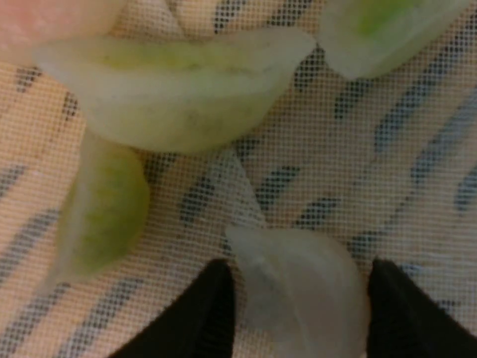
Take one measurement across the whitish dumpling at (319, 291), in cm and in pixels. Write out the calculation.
Physical size ≈ 3.0 cm
Opposite edges: (246, 291), (366, 291)
Size in pixels = 366 - 246 = 120 px
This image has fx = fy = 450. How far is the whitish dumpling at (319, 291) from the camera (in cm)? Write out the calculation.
Depth = focal length * physical size / size in pixels = 450 * 3.0 / 120 = 11.2 cm
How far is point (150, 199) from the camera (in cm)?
11.0
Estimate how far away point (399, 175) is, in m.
0.115
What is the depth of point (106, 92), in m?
0.100
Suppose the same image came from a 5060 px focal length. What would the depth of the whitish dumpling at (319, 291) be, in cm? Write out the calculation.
Depth = focal length * physical size / size in pixels = 5060 * 3.0 / 120 = 126.5 cm
